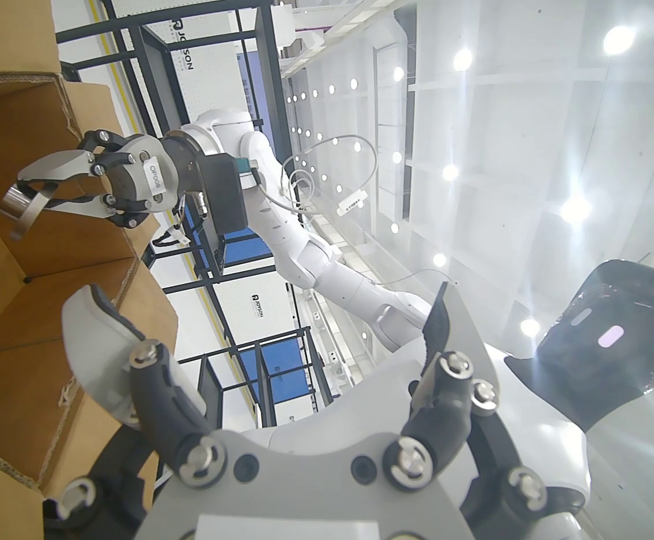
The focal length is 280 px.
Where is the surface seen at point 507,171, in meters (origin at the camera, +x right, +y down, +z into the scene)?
(2.759, -1.502, 4.314)

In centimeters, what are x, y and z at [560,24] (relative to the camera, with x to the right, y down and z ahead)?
(287.2, -299.1, 320.5)

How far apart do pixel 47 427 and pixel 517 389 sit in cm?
52.7

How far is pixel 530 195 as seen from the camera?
13.510ft

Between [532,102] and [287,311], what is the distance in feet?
14.405

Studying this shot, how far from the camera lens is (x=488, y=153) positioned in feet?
14.705

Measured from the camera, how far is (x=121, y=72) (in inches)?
89.08

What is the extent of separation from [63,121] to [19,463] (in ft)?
1.087

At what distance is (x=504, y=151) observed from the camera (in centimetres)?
427.6

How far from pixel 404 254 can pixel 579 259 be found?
117.01 inches

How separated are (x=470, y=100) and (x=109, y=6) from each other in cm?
476.3

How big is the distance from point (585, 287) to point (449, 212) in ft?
17.036

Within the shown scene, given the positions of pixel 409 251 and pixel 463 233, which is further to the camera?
pixel 409 251

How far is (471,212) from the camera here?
4.968 metres

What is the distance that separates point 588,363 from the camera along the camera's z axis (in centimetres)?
40.5

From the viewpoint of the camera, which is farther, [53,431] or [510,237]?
[510,237]

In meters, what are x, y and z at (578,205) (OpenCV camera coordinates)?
(3.360, -0.867, 3.729)

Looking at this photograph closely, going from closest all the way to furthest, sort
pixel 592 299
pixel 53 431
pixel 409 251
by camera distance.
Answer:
pixel 53 431 → pixel 592 299 → pixel 409 251

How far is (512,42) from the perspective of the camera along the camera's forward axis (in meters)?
3.714

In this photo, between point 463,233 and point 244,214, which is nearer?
point 244,214

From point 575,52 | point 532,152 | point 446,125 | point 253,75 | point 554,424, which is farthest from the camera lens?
point 446,125

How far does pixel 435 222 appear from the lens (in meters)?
5.508

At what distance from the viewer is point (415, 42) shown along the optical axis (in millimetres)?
4801
